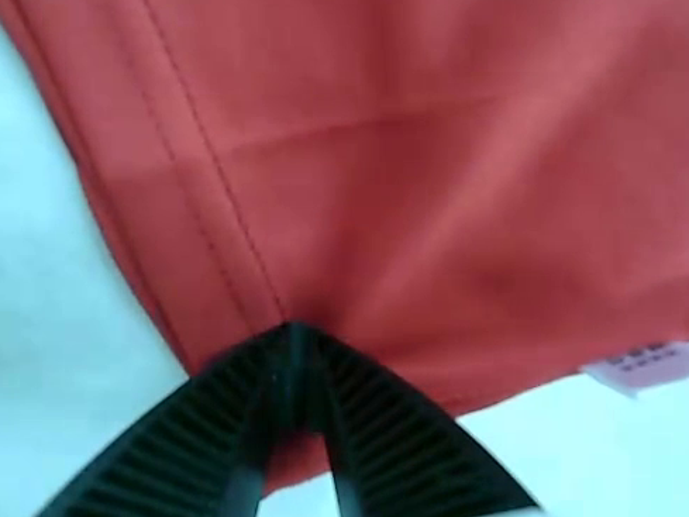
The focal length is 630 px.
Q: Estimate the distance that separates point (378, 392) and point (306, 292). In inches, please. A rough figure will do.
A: 1 in
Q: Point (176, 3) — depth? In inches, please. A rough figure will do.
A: 4 in
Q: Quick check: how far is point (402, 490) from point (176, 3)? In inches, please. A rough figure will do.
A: 3 in
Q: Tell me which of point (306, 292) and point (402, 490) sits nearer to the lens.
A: point (402, 490)
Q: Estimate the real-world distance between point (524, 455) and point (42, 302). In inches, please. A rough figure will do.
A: 4 in
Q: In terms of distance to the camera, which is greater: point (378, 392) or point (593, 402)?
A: point (593, 402)
